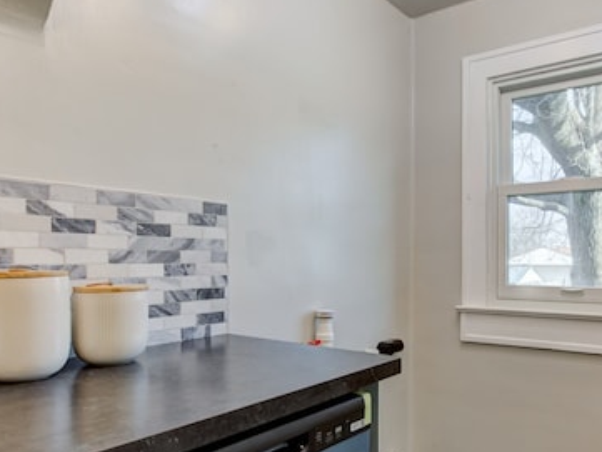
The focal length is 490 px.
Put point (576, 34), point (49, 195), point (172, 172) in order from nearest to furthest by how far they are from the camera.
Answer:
point (49, 195), point (172, 172), point (576, 34)

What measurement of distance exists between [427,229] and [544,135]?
667 mm

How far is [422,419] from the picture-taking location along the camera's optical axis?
2.21m

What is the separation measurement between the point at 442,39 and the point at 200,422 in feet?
6.95

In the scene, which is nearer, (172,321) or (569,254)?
(172,321)

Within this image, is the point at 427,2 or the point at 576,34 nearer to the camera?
the point at 576,34

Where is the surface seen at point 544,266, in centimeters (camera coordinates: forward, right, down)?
(193, 104, 17)

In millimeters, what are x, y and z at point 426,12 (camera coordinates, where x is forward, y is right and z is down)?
(2327, 608, -1018)

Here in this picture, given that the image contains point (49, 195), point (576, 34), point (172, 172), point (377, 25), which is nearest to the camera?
point (49, 195)

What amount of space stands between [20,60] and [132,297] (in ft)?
1.84

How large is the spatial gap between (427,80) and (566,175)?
0.81m

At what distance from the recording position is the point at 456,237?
7.10ft

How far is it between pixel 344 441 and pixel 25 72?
3.39ft

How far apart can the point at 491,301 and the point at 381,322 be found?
0.50 m

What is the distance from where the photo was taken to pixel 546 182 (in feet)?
6.34

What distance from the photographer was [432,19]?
2.32m

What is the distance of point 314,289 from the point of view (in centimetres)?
181

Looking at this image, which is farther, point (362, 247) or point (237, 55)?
point (362, 247)

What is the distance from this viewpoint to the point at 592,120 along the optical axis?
184 centimetres

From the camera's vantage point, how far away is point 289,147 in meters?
1.76

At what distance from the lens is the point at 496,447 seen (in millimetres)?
1956

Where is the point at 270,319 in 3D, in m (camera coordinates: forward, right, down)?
(1.65, -0.09, 0.31)

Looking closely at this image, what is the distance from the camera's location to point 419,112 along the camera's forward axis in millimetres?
2342
